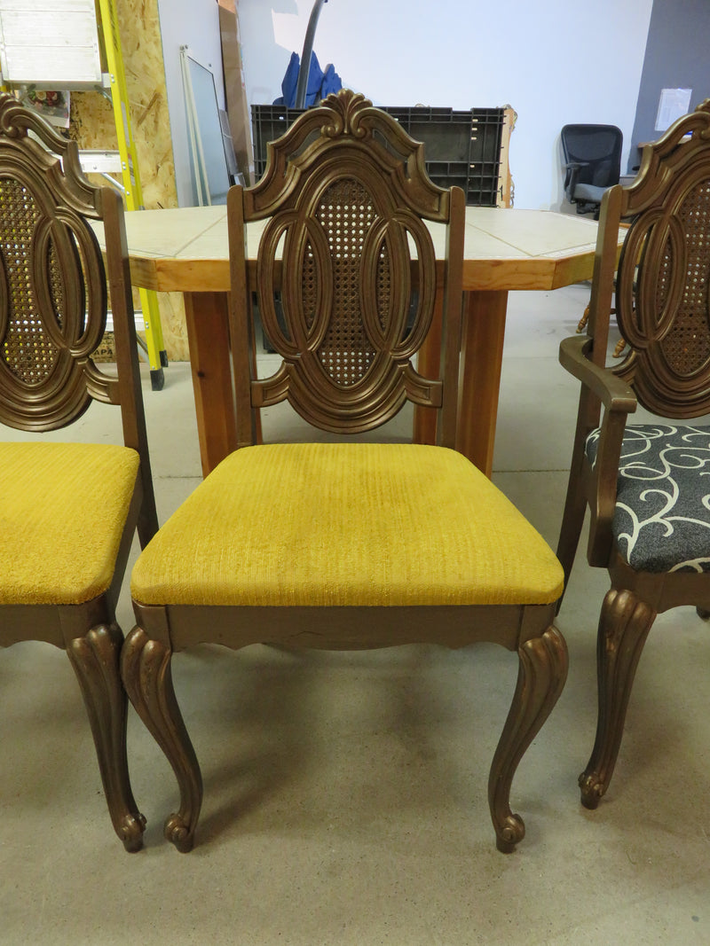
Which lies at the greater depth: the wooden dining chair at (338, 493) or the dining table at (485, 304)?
the dining table

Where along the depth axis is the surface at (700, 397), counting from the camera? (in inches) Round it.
60 in

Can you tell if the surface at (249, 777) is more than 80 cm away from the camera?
yes

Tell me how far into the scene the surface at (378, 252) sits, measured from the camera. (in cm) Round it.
143 cm

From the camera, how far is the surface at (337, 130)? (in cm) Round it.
137 cm

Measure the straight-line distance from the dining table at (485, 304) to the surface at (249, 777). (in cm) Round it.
109 cm

